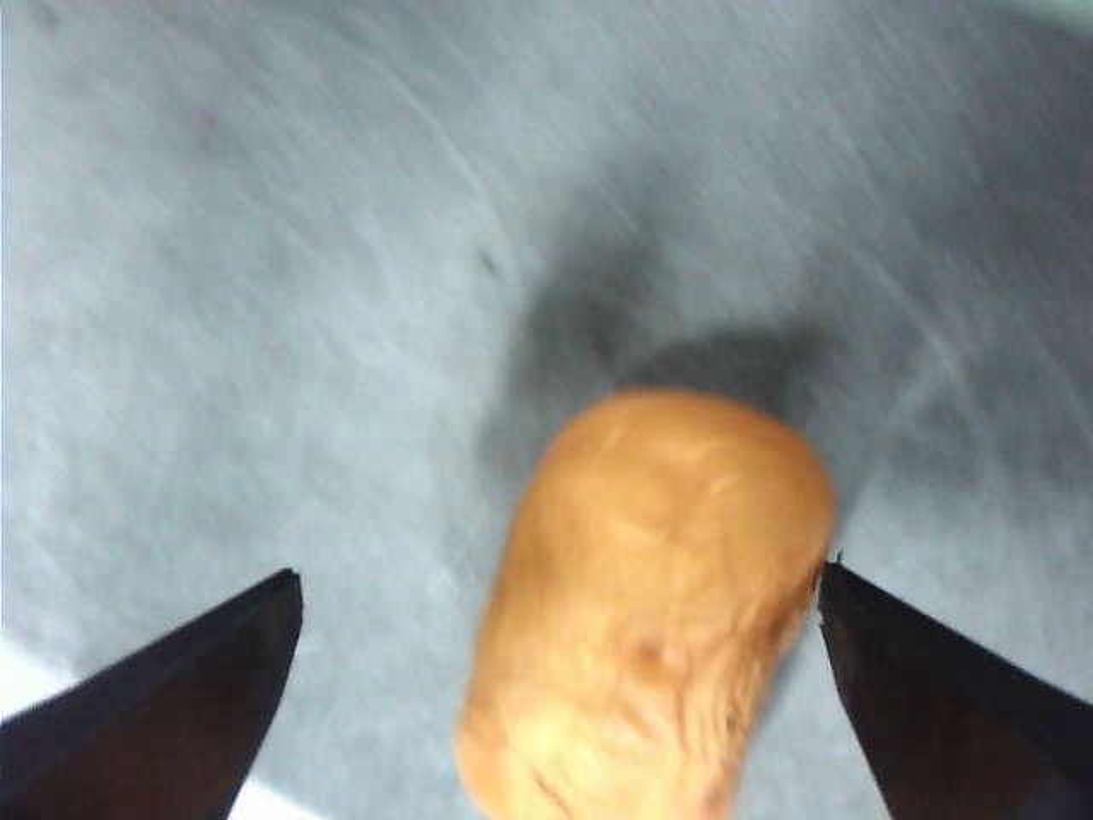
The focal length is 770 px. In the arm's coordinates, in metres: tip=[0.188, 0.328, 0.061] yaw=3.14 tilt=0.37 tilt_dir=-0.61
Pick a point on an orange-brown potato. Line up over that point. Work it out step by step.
Orange-brown potato: at (648, 602)
Going straight down, the gripper lands at: (566, 592)
Offset right in the picture ≈ 0.015 m
Offset up in the picture ≈ 0.004 m
Picture right, in the arm's axes = (cos(yaw), sin(yaw)) = (cos(3.14), sin(3.14)) = (-1.000, 0.002)
Picture up, in the arm's axes = (-sin(yaw), cos(yaw)) = (-0.002, -1.000)
Move = offset right × picture right + offset up × picture up = 0.015 × (-1.000, 0.002) + 0.004 × (-0.002, -1.000) = (-0.015, -0.004) m
Goal = tip + move = (0.188, 0.328) + (-0.015, -0.004) = (0.173, 0.324) m
Distance to move = √((-0.015)² + (-0.004)²) = 0.016 m
Lined up already (within 0.02 m)? 0.016 < 0.02, so yes
